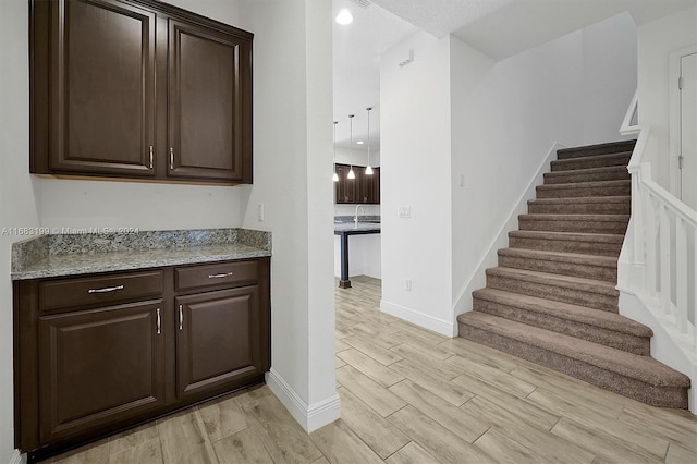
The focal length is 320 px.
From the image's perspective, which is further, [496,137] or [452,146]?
[496,137]

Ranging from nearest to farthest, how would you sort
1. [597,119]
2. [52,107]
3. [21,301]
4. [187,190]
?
1. [21,301]
2. [52,107]
3. [187,190]
4. [597,119]

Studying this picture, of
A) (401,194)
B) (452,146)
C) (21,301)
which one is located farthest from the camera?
(401,194)

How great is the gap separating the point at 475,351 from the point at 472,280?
76 centimetres

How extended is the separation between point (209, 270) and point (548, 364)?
252 cm

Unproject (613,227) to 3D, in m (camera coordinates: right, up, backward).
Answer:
(2.70, 0.05, -3.22)

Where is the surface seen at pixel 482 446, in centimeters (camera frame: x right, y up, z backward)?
(67, -107, -158)

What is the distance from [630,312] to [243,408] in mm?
2810

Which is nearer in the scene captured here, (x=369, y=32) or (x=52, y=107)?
(x=52, y=107)

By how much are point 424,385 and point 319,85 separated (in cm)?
199

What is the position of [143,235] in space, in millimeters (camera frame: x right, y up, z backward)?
(-1418, -26, -2184)

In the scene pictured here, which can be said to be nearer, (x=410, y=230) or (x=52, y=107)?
(x=52, y=107)

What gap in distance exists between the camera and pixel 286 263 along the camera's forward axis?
6.21 feet

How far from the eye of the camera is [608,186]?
3.61 m

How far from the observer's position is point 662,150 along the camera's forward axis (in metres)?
2.74

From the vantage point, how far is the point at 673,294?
257 centimetres

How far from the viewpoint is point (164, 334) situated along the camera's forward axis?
1765 mm

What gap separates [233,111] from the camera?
7.27 ft

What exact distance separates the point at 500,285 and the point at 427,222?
1.02 meters

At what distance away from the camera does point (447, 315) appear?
302 centimetres

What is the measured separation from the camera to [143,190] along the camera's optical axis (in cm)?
221

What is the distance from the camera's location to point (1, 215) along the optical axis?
1.30 meters

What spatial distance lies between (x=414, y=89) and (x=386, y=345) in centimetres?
252
